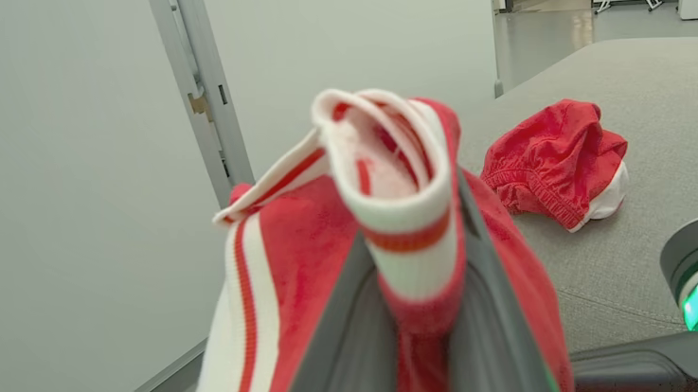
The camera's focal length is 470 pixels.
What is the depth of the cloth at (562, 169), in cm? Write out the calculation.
Actual size ~ 12.9 cm
Edge pixels: (523, 121), (601, 218)
Apparent size = sqrt((601 - 523)**2 + (218 - 121)**2) = 124 px
Distance = focal length * actual size / apparent size = 470 * 12.9 / 124 = 48.9 cm
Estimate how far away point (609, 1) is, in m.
3.787
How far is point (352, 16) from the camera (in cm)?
101.1
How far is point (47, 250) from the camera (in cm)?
62.6
